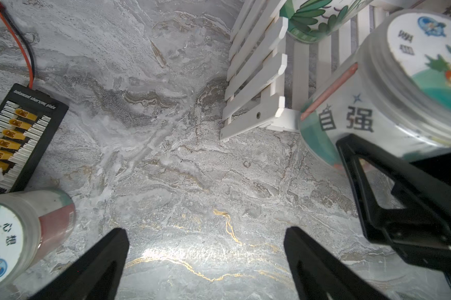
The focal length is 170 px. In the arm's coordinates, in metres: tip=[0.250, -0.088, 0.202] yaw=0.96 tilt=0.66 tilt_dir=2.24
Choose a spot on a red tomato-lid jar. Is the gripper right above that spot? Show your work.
Red tomato-lid jar: at (3, 244)
Spot straight below the gripper: (181, 194)
Offset right in the image: about -0.170 m
Offset up in the image: about -0.027 m
Image right, in the arm's axes = (cos(yaw), sin(yaw)) = (cos(0.96), sin(0.96)) = (0.574, 0.819)
Image up, in the arm's axes = (-sin(yaw), cos(yaw)) = (-0.819, 0.574)
Move = offset right * image right + offset up * image up = -0.170 * (0.574, 0.819) + (-0.027) * (-0.819, 0.574) = (-0.075, -0.155) m
New position = tip + move = (0.250, -0.088) + (-0.075, -0.155) = (0.175, -0.243) m
Length of the move = sqrt((-0.075)^2 + (-0.155)^2) = 0.172 m
Lined up (within 0.02 m)? 0.172 >= 0.02, so no
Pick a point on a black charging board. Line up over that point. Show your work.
Black charging board: at (11, 139)
Spot straight below the gripper: (181, 194)
Offset right in the image: about -0.228 m
Offset up in the image: about 0.074 m
Image right, in the arm's axes = (cos(yaw), sin(yaw)) = (cos(0.96), sin(0.96)) = (0.574, 0.819)
Image up, in the arm's axes = (-sin(yaw), cos(yaw)) = (-0.819, 0.574)
Move = offset right * image right + offset up * image up = -0.228 * (0.574, 0.819) + 0.074 * (-0.819, 0.574) = (-0.191, -0.144) m
New position = tip + move = (0.250, -0.088) + (-0.191, -0.144) = (0.059, -0.232) m
Length of the move = sqrt((-0.191)^2 + (-0.144)^2) = 0.239 m
Lined up before the move (within 0.02 m)? 0.239 >= 0.02, so no
